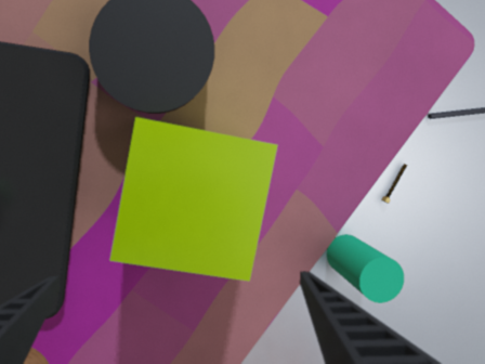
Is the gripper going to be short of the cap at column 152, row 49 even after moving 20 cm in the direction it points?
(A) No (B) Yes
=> A
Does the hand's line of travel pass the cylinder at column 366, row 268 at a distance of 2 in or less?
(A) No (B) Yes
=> A
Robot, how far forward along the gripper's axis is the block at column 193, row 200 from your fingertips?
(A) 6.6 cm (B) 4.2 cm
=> B
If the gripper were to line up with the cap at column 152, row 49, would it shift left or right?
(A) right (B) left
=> B
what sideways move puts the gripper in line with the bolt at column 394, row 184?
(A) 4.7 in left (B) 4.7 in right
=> B
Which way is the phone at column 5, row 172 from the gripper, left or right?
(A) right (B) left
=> B
